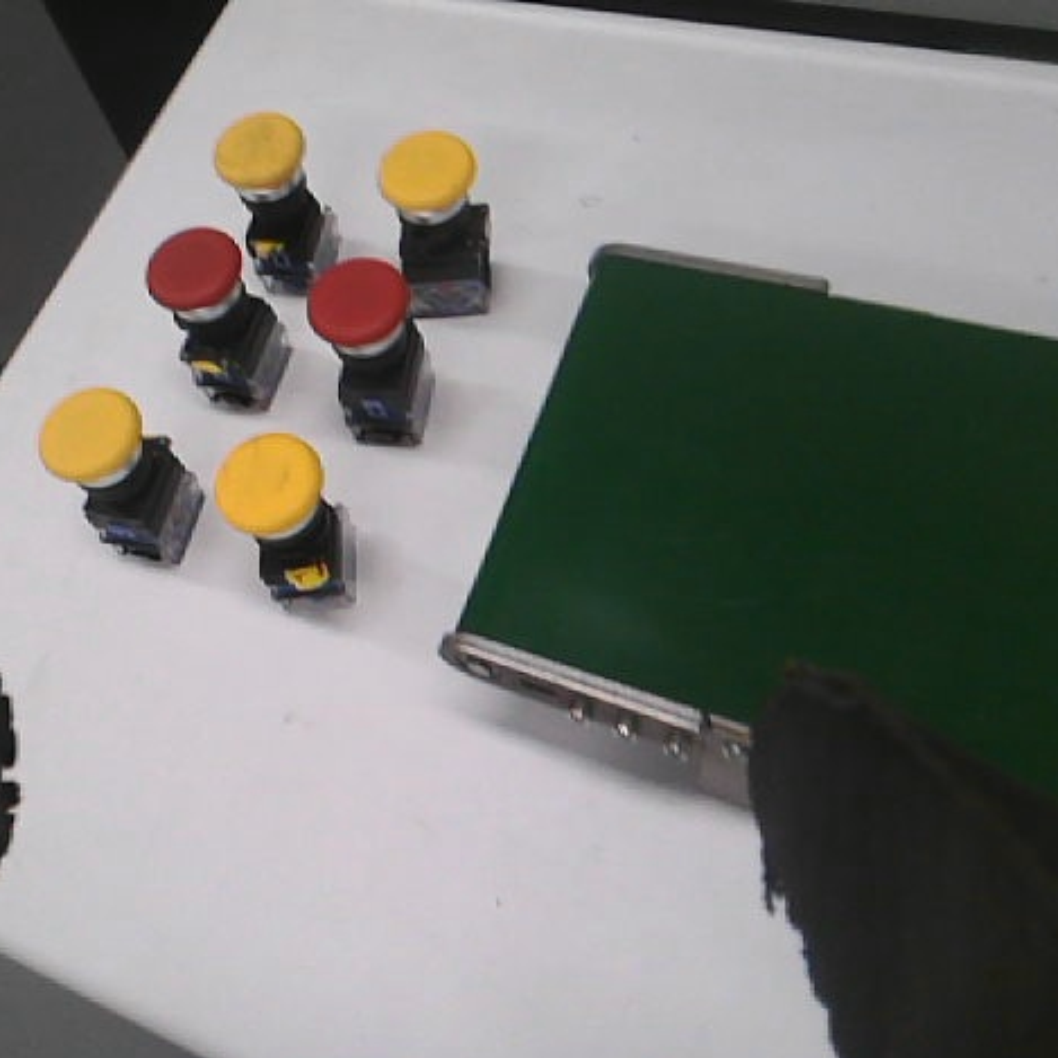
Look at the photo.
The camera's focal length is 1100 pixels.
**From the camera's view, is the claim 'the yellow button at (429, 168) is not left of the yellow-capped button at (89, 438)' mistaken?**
no

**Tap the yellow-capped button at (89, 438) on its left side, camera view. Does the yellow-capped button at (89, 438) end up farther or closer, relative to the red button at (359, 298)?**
closer

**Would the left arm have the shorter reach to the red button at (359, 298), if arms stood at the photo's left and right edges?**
yes

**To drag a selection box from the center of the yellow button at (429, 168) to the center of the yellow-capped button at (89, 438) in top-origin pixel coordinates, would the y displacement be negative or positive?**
positive

